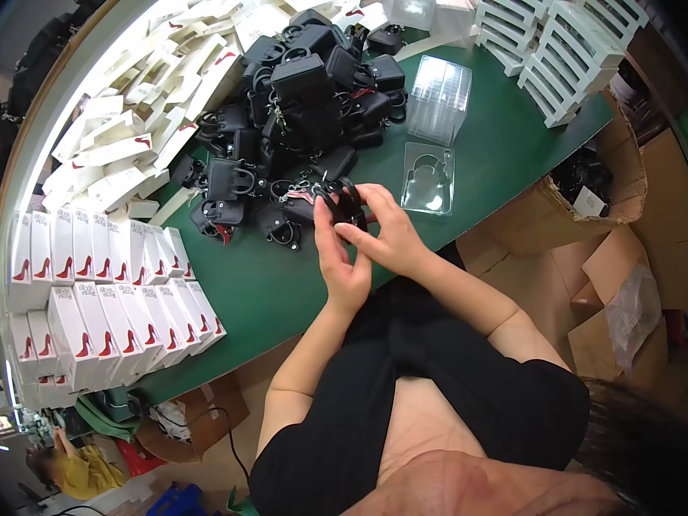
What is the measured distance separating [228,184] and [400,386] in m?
0.401

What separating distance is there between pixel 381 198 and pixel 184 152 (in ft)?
1.729

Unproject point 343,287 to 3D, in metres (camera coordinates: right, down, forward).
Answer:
(-0.001, 0.036, 0.321)

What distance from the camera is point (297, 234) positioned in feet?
1.588

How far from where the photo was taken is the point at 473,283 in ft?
1.089

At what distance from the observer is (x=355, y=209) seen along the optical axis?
0.342m

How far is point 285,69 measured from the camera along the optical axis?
298mm

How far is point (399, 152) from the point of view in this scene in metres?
0.491

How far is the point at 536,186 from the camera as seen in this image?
482 mm

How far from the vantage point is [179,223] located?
0.546 meters

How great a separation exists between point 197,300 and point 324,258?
341 mm

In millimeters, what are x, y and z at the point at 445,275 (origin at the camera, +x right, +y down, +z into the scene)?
(133, 23, 328)

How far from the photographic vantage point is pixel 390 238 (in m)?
0.311

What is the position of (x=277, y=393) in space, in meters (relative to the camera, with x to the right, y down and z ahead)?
(-0.098, 0.205, 0.352)

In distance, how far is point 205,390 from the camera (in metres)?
0.997

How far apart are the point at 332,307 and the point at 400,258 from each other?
0.107 m

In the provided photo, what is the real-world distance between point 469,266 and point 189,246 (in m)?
1.093
